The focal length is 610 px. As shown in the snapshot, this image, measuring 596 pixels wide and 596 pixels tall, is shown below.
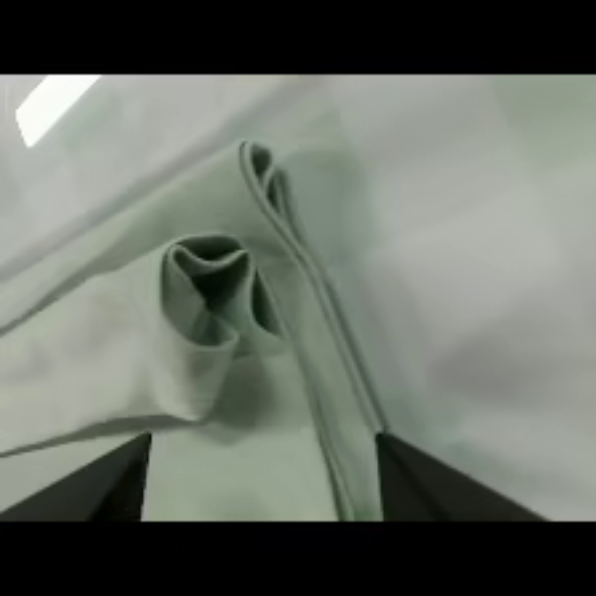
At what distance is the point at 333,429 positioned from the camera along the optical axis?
0.633 ft

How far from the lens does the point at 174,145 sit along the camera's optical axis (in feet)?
0.703

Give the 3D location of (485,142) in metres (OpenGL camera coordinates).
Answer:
(0.055, 0.046, -0.149)

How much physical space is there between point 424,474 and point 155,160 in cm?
14.3

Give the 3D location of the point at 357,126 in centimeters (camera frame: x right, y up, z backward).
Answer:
(2.8, 5.7, -16.9)

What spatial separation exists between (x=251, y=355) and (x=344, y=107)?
3.18 inches

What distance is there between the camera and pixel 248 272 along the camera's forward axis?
19.2cm

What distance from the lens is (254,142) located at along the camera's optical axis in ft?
0.616

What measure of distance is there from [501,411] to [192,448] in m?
0.114

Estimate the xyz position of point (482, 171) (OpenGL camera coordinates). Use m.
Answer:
(0.055, 0.040, -0.151)

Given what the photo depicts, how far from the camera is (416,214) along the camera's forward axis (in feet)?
0.539

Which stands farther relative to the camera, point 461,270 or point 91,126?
point 91,126

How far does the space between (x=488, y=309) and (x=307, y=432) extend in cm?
7.0

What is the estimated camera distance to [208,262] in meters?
0.194

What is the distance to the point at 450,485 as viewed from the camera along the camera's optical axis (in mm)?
153

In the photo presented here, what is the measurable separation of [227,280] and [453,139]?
3.14 inches

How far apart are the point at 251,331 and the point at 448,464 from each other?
0.235 feet

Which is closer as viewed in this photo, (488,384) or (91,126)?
(488,384)

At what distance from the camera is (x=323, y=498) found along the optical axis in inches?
7.74

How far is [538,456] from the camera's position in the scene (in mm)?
154
